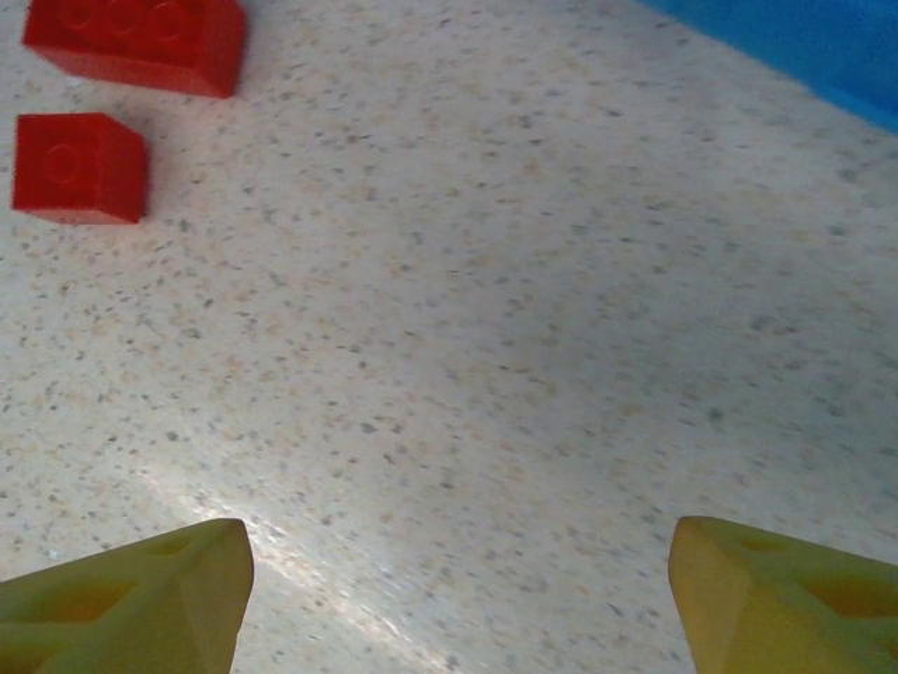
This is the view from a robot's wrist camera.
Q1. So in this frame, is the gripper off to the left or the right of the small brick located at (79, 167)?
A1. Right.

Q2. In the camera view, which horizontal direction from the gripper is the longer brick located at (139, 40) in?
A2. Left.

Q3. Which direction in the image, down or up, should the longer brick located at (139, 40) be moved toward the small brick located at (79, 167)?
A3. Down.

